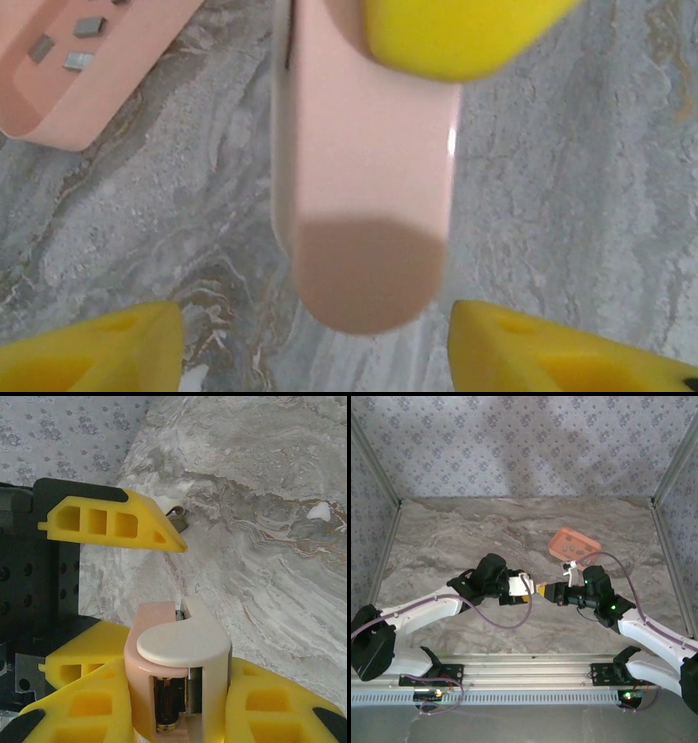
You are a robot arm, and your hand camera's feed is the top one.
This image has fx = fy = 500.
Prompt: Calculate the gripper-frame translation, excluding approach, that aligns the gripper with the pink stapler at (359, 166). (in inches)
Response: Right by 0.2 inches, then up by 1.6 inches.

